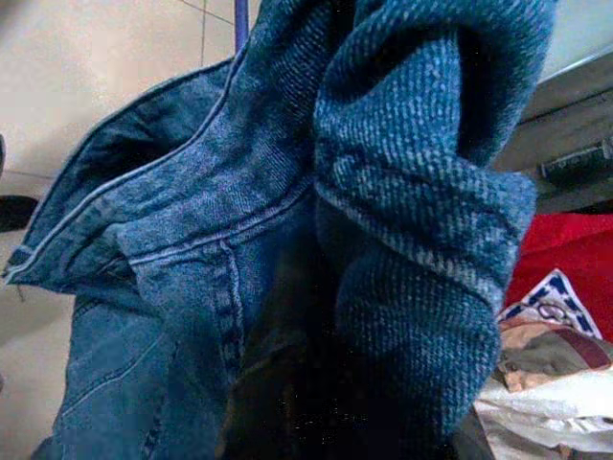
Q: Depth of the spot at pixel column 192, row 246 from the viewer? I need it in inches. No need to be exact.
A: 4 inches.
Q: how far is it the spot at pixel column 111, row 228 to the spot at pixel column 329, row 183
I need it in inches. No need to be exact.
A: 3 inches.
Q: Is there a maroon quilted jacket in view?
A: No.
